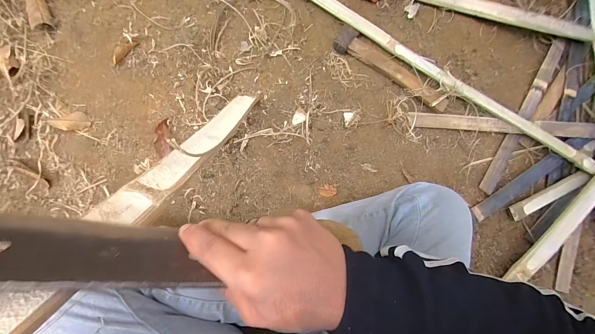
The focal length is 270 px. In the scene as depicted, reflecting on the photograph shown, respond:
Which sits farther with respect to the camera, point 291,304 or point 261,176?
point 261,176

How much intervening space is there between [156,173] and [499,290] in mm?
328

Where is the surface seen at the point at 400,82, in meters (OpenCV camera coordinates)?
(0.212, -0.175, 0.562)

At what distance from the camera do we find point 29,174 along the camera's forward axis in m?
0.49

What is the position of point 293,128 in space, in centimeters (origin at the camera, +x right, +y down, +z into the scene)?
(-0.8, -7.8, 55.3)

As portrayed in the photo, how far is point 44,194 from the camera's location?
50.4 cm

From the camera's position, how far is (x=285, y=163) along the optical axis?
55.3 cm

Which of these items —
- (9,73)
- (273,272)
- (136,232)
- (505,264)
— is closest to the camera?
(273,272)

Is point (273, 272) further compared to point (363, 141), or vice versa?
point (363, 141)

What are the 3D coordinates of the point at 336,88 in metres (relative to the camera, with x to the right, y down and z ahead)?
(0.081, -0.163, 0.568)

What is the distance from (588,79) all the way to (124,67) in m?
1.00

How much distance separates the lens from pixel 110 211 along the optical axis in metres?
0.21

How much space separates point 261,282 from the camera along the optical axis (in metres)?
0.17

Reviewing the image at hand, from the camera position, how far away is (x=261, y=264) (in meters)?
0.18

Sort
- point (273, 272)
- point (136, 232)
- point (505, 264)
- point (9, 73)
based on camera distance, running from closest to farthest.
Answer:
point (273, 272) < point (136, 232) < point (9, 73) < point (505, 264)

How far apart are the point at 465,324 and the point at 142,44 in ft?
2.16

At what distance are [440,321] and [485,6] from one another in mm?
722

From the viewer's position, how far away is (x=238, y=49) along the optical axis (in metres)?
0.55

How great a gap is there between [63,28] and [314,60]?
49.4cm

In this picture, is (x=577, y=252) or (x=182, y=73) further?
(x=577, y=252)

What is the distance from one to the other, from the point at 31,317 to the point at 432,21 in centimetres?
76.4

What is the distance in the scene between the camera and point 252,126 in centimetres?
55.2

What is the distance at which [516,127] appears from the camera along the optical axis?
0.59 meters
